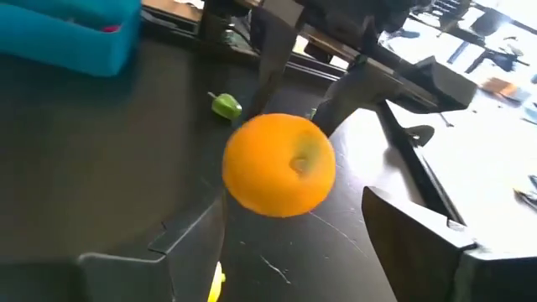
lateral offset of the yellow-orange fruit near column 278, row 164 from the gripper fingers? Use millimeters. left: 8 millimetres
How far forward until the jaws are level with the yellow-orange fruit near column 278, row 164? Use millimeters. around 37 millimetres
